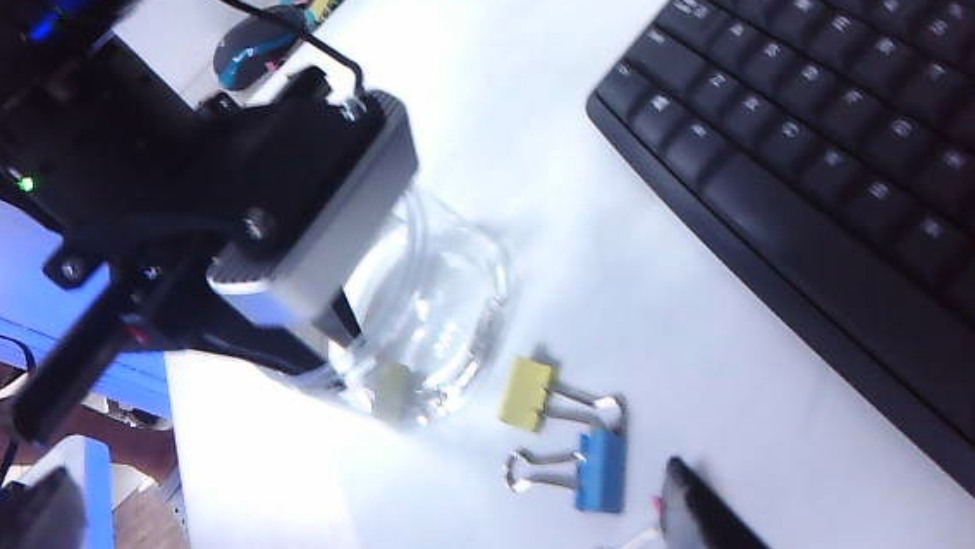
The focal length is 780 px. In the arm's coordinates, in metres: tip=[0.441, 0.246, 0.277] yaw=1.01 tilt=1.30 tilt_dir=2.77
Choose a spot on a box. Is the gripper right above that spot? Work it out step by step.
Box: at (435, 327)
Going straight down, the gripper lands: below the image
Offset right in the image: about -0.127 m
Offset up in the image: about 0.140 m
Image right, in the arm's axes = (cos(yaw), sin(yaw)) = (cos(1.01), sin(1.01)) = (0.532, 0.847)
Image up, in the arm's axes = (-sin(yaw), cos(yaw)) = (-0.847, 0.532)
Move = offset right * image right + offset up * image up = -0.127 * (0.532, 0.847) + 0.140 * (-0.847, 0.532) = (-0.186, -0.033) m
Goal = tip + move = (0.441, 0.246) + (-0.186, -0.033) = (0.255, 0.213) m
Distance to move = sqrt((-0.186)^2 + (-0.033)^2) = 0.189 m
Lined up (within 0.02 m)? 0.189 >= 0.02, so no
